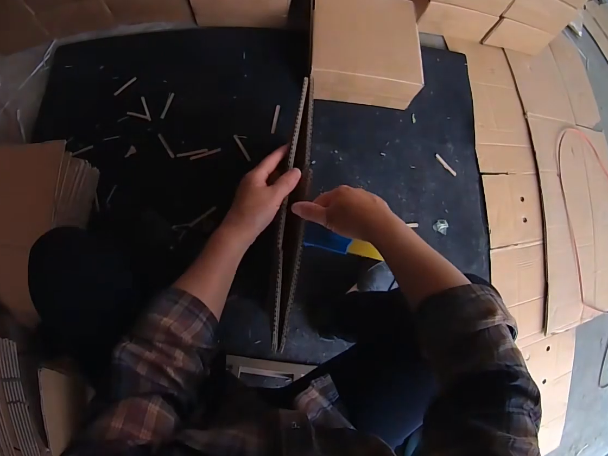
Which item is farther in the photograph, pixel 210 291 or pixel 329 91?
pixel 329 91

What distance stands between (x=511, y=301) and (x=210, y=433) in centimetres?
83.7

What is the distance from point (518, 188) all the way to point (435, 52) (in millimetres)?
451

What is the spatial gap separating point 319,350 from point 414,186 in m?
0.443

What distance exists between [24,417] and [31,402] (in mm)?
43

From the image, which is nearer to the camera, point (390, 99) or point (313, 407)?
point (313, 407)

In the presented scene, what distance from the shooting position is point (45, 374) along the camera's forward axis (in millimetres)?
420

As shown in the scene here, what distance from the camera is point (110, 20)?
2.363 ft

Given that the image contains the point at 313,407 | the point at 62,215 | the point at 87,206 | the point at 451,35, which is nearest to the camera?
the point at 313,407

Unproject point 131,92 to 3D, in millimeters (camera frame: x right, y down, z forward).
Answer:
(-437, -346, 729)

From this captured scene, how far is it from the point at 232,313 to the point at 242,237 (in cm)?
37.6

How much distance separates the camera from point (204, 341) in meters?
0.330

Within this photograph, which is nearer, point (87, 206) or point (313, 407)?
point (313, 407)

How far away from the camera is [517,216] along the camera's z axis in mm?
795

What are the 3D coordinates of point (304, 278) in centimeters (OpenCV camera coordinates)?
(0.3, 11.4, 76.4)

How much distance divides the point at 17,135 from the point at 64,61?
25.8cm

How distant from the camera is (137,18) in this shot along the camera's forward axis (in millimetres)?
726

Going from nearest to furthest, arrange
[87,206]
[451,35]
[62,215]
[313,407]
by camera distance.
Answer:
[313,407], [62,215], [87,206], [451,35]

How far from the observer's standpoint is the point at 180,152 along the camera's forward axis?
73.5cm

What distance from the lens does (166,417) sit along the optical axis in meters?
0.249

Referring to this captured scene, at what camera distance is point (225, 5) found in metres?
0.684

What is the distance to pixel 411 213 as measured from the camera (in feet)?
2.525

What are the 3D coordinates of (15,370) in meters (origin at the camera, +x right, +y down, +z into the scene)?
(-0.560, 0.300, 0.439)
